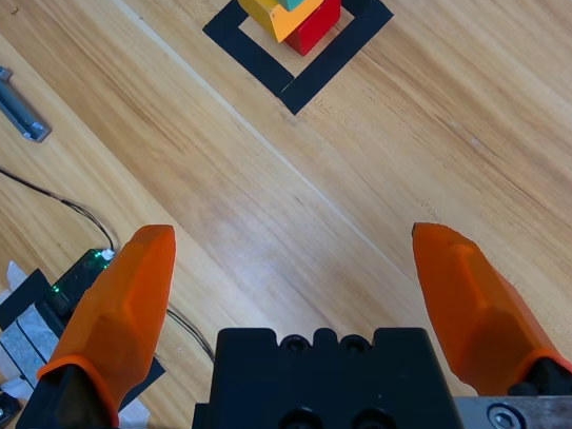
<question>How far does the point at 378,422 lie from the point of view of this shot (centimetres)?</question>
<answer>~6.8 cm</answer>
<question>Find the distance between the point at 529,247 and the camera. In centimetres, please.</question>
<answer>~28.0 cm</answer>
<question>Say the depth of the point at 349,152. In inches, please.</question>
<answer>~11.8 in</answer>
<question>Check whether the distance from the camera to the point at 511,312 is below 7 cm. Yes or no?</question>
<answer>no</answer>
